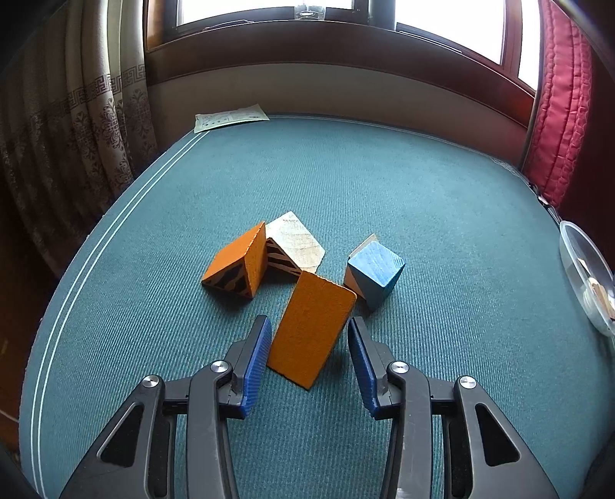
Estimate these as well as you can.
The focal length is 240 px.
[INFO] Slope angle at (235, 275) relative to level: 88°
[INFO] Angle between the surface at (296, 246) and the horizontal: 45°
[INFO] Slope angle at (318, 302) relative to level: 46°
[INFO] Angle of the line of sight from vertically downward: 43°
